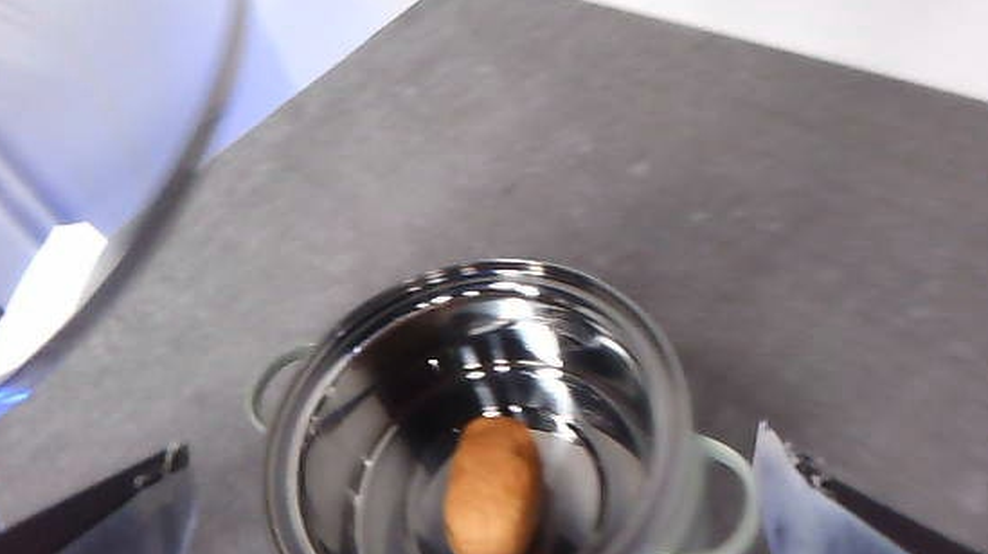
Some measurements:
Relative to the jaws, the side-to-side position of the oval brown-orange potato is 0.6 centimetres right.
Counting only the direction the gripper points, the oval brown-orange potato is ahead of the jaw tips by 26.2 centimetres.
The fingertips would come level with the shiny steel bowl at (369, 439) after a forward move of 35.3 centimetres.
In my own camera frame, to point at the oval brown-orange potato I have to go down.
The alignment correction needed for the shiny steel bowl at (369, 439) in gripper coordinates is 7.3 centimetres left and 20.1 centimetres down.
